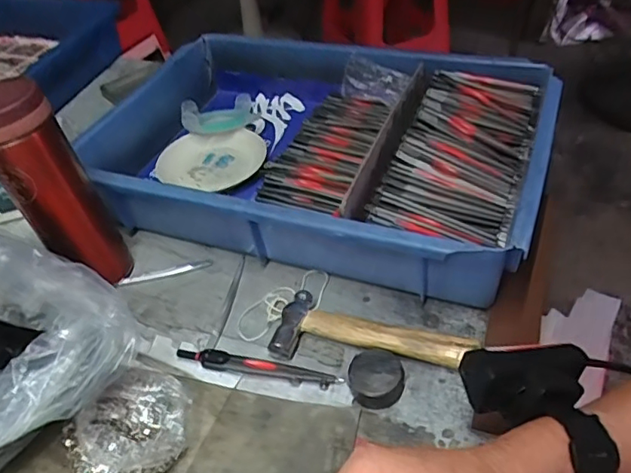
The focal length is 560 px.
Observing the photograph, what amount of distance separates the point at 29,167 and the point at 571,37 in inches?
92.15

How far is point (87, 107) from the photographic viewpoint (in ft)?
2.526

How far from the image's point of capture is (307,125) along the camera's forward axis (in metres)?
0.615

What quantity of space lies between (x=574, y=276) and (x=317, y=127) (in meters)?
0.920

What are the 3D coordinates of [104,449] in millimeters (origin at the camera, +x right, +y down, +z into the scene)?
(-138, 139, 364)

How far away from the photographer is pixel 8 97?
1.326 feet

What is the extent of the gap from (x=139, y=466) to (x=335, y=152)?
0.356 meters

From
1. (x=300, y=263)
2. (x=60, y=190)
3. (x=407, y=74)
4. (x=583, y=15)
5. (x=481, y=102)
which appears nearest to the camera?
(x=60, y=190)

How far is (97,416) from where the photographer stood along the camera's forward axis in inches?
15.39

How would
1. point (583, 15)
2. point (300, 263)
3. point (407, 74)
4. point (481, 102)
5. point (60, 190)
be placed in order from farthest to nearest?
point (583, 15)
point (407, 74)
point (481, 102)
point (300, 263)
point (60, 190)

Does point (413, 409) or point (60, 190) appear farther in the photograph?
point (60, 190)

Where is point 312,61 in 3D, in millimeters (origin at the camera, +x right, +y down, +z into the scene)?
(-4, -209, 664)

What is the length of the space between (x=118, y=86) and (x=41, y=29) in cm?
23.4

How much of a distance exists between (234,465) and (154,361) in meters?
0.120

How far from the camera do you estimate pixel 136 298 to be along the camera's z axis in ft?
1.631

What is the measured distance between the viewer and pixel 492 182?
498mm

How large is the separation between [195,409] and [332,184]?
0.837ft

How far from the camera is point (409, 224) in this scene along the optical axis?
454 millimetres

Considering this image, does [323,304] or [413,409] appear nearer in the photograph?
[413,409]

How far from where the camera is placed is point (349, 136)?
1.982 feet

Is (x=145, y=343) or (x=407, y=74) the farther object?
(x=407, y=74)

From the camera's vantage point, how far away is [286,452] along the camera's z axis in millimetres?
381

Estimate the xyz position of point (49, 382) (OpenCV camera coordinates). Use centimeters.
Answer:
(-15.7, 8.6, 32.8)
